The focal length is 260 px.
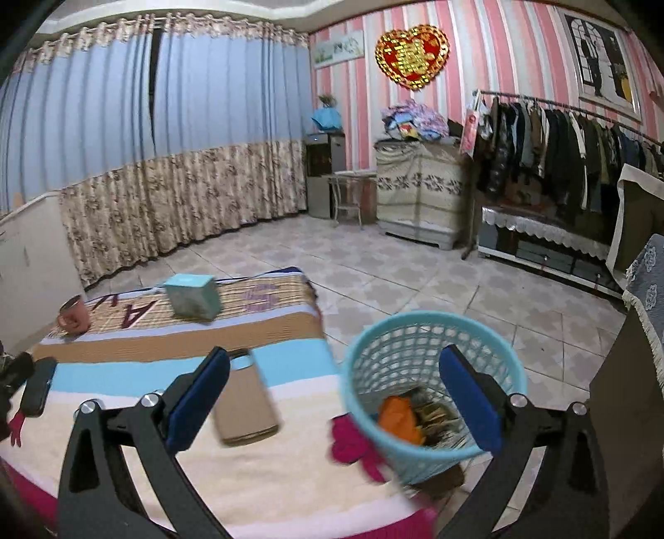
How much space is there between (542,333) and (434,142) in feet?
4.985

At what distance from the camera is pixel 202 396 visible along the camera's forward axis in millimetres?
77

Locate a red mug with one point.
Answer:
(74, 317)

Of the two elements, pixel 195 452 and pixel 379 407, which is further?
pixel 379 407

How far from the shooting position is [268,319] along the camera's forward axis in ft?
1.399

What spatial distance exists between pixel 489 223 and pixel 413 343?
1.742 m

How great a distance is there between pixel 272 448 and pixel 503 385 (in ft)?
1.030

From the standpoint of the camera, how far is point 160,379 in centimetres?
28.7

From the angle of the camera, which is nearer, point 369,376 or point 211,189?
point 369,376

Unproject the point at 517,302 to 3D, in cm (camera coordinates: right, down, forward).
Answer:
(109.1, 18.2, 121.9)

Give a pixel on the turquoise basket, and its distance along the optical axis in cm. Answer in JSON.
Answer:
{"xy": [432, 332], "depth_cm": 39.3}

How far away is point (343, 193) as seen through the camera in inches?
110.51

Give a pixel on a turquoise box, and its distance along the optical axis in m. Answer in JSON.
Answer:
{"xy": [193, 297], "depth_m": 0.415}

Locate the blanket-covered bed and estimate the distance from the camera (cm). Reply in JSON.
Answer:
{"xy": [257, 469], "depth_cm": 18.9}

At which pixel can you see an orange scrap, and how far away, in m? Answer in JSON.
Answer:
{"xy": [399, 421], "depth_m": 0.348}

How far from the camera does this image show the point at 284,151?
275.7 cm

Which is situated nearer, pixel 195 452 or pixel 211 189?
pixel 195 452

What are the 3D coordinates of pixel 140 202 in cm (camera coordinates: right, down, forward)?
(-174.3, -63.5, 177.4)

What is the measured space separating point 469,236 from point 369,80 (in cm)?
198.3

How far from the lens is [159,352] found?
34.0 centimetres

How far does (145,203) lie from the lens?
5.930 feet

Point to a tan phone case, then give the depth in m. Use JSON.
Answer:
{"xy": [245, 404], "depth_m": 0.263}

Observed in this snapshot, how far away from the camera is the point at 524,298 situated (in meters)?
1.254
